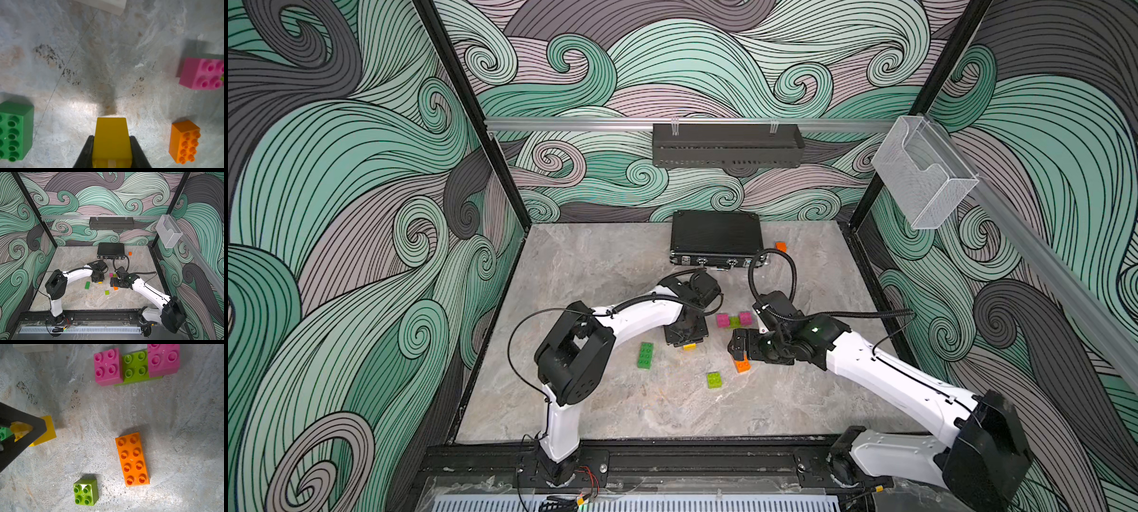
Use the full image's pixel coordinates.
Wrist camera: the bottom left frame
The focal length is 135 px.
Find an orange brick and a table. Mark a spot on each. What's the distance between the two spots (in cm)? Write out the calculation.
Orange brick: pixel (132, 459), depth ~ 17.7 cm
Table: pixel (154, 496), depth ~ 19.3 cm
Gap across the image ~ 6.1 cm
Depth gap = 19.3 - 17.7 = 1.6 cm
Distance = sqrt(gap across the image**2 + depth gap**2) = sqrt(6.1**2 + 1.6**2) = 6.3 cm
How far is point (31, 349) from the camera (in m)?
0.219
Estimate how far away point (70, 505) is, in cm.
23.8
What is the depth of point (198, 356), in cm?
15.9
